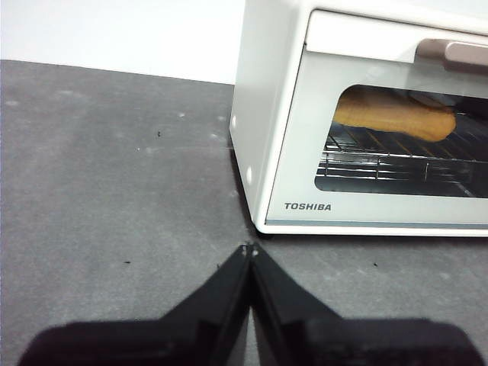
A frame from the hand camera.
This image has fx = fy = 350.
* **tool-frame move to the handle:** Right: 122 mm, then up: 69 mm, then forward: 112 mm
